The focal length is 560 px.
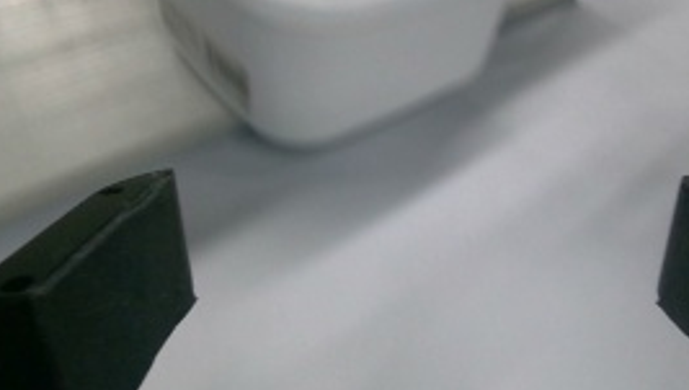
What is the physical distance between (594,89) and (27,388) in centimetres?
29.3

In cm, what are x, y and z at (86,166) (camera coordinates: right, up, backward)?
(-8.7, 0.9, -19.8)

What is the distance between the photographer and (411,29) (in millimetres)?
193

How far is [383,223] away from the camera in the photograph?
8.45 inches

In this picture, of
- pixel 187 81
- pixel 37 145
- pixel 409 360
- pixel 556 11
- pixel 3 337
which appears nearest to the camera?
pixel 3 337

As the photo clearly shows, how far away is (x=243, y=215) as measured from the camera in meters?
0.210

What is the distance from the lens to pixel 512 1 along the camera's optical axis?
0.305 meters

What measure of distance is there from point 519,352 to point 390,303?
0.153 ft

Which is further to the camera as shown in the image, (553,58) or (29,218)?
(553,58)

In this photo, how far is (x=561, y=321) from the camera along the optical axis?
0.193 meters

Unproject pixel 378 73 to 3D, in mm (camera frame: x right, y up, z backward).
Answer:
(13, 44, -203)

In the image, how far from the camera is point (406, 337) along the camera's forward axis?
18.3 cm

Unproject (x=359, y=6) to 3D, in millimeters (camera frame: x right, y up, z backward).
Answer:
(5, 57, -171)

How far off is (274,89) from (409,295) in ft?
0.278

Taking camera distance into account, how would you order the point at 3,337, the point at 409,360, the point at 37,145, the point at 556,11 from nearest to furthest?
the point at 3,337
the point at 409,360
the point at 37,145
the point at 556,11

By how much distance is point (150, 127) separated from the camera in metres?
0.214

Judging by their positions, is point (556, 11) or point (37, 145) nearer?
point (37, 145)

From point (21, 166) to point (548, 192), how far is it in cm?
19.9

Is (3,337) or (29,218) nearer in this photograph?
(3,337)

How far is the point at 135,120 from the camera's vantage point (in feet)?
0.709

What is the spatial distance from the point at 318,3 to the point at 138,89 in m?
0.098

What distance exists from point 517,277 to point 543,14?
20.0 centimetres

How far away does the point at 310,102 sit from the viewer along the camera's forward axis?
0.199 m
